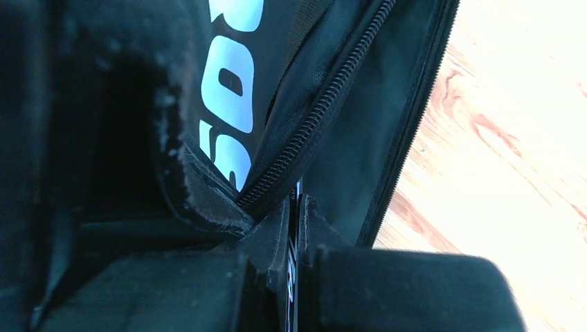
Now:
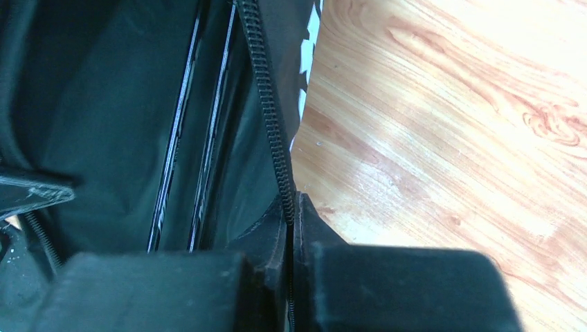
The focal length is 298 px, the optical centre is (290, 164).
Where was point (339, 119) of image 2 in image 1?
[417, 202]
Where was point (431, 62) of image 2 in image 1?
[508, 163]
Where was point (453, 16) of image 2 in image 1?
[531, 125]
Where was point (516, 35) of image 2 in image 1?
[580, 153]
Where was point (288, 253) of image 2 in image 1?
on the gripper
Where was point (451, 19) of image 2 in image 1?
[530, 128]
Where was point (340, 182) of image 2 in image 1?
hidden
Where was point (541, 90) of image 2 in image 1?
out of view
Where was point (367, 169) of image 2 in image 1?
hidden
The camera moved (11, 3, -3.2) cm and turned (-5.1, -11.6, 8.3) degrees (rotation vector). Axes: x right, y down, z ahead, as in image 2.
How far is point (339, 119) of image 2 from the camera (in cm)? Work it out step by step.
Same point in image 1: (417, 202)
Lens distortion: small
With the camera's turn undone = (417, 202) rotated by (5.1, 11.6, -8.3) degrees = (498, 153)
Parallax in x = 498 - 339 = 159 px
Pixels from centre = 498 - 290 = 208 px
Depth = (focal length × move right - pixels from centre × move ahead) / parallax = (298 × 11 - 208 × (-3.2)) / 159 = (3278 - (-665.6)) / 159 = 3943.6 / 159 = 24.8 cm
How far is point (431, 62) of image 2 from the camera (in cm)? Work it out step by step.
Same point in image 1: (508, 163)
Lens distortion: small
With the camera's turn undone = (508, 163) rotated by (5.1, 11.6, -8.3) degrees = (616, 90)
Parallax in x = 616 - 431 = 185 px
Pixels from centre = 616 - 290 = 326 px
Depth = (focal length × move right - pixels from centre × move ahead) / parallax = (298 × 11 - 326 × (-3.2)) / 185 = (3278 - (-1043.2)) / 185 = 4321.2 / 185 = 23.4 cm
